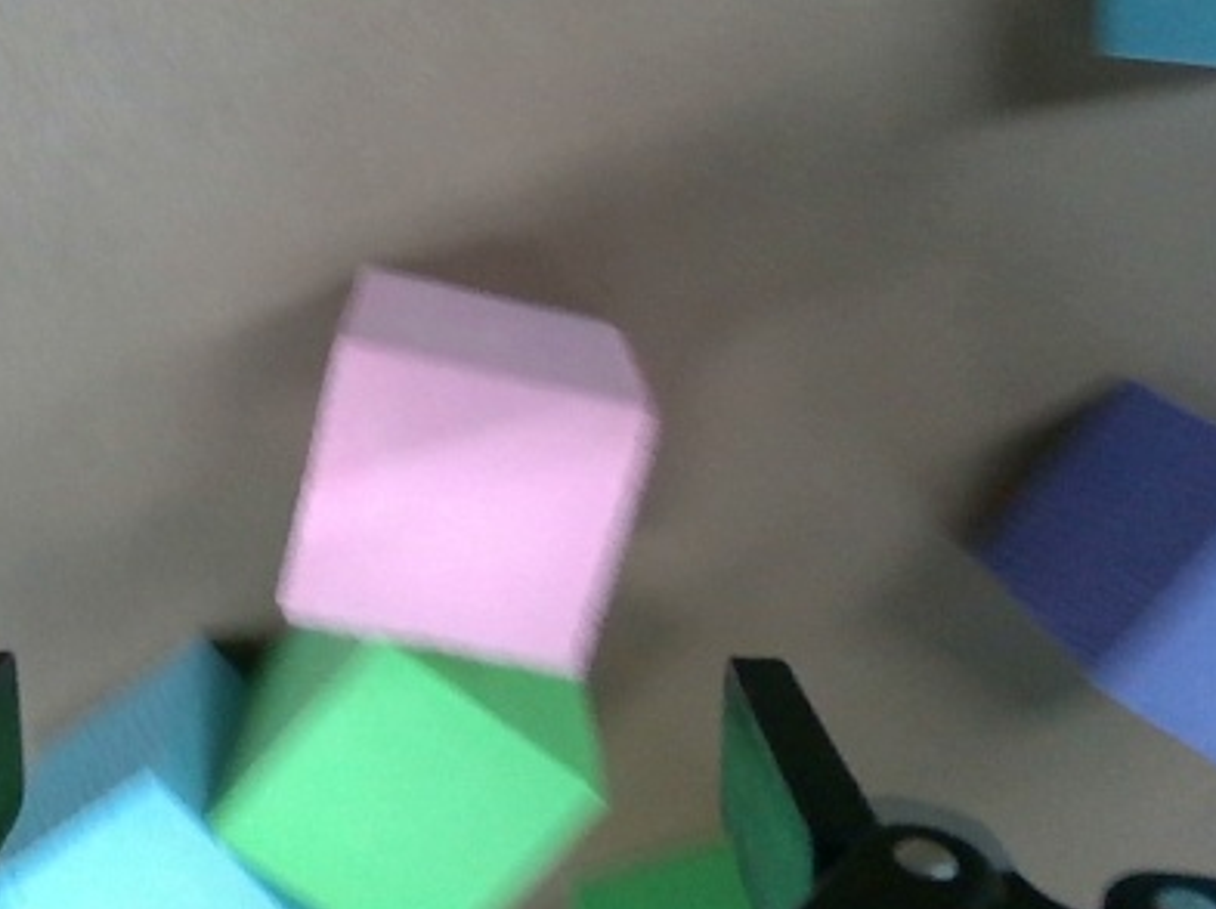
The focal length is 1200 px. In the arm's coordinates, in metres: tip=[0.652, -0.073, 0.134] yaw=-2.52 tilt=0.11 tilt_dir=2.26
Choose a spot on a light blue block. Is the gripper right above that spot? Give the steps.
Light blue block: pixel (128, 891)
Spot straight below the gripper: (391, 514)
Error right in the picture ≈ -0.060 m
Error up in the picture ≈ -0.089 m
Picture right, in the arm's axes = (cos(yaw), sin(yaw)) = (cos(-2.52), sin(-2.52)) = (-0.813, -0.582)
Picture up, in the arm's axes = (-sin(yaw), cos(yaw)) = (0.582, -0.813)
Move = error right * picture right + error up * picture up = -0.060 * (-0.813, -0.582) + (-0.089) * (0.582, -0.813) = (-0.003, 0.107) m
Target = tip + move = (0.652, -0.073) + (-0.003, 0.107) = (0.649, 0.034) m
Distance to move = sqrt((-0.003)^2 + 0.107^2) = 0.107 m
Lined up (within 0.02 m)? 0.107 >= 0.02, so no
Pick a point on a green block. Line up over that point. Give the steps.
Green block: pixel (413, 802)
Spot straight below the gripper: (391, 514)
Error right in the picture ≈ 0.003 m
Error up in the picture ≈ -0.068 m
Picture right, in the arm's axes = (cos(yaw), sin(yaw)) = (cos(-2.52), sin(-2.52)) = (-0.813, -0.582)
Picture up, in the arm's axes = (-sin(yaw), cos(yaw)) = (0.582, -0.813)
Move = error right * picture right + error up * picture up = 0.003 * (-0.813, -0.582) + (-0.068) * (0.582, -0.813) = (-0.042, 0.054) m
Target = tip + move = (0.652, -0.073) + (-0.042, 0.054) = (0.610, -0.019) m
Distance to move = sqrt((-0.042)^2 + 0.054^2) = 0.068 m
Lined up before the move (within 0.02 m)? 0.068 >= 0.02, so no
